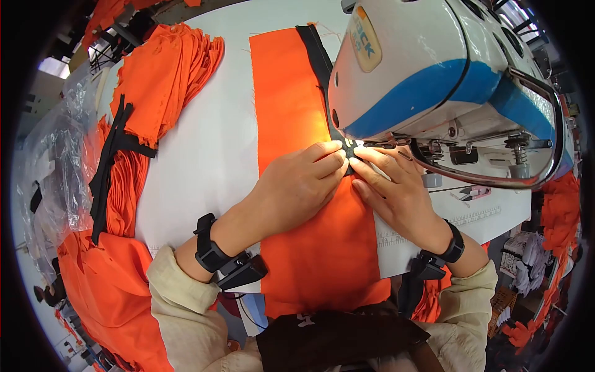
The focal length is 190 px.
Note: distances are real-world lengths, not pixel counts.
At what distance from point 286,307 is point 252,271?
189 millimetres

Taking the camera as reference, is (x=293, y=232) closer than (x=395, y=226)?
No

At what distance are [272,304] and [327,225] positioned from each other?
26.6cm

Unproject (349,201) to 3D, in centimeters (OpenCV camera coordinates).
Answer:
(6.2, 0.9, 24.2)

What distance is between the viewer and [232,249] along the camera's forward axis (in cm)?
19.3

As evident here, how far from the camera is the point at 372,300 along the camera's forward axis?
1.126 ft

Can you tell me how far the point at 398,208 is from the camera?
0.627ft

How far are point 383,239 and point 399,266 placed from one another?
5.9 centimetres

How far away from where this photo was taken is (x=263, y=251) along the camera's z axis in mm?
252

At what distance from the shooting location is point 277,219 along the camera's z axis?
0.618 ft

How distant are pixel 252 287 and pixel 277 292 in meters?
0.04

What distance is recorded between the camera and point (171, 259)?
18.6cm

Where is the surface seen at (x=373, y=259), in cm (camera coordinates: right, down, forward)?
(10.2, 9.3, 24.5)

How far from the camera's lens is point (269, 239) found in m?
0.25

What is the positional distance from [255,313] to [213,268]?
0.41 meters

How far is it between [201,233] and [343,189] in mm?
185

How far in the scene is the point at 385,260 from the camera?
9.95 inches

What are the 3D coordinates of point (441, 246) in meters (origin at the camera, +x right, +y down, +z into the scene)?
(0.187, 0.070, 0.197)

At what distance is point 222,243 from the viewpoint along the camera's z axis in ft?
0.63
